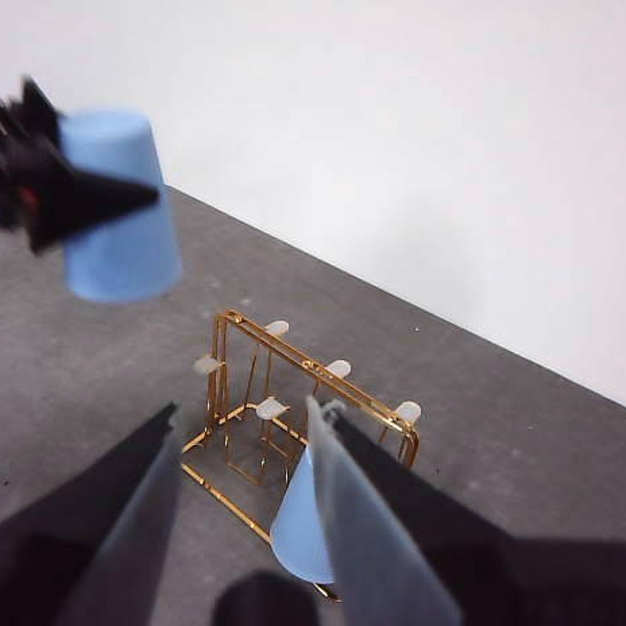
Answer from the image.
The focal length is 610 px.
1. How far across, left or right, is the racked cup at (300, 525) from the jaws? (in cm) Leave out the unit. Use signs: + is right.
3.5
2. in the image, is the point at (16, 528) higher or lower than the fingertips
lower
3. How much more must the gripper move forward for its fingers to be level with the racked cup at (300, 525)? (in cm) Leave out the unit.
29.3
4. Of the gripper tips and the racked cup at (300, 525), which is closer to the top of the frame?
the gripper tips
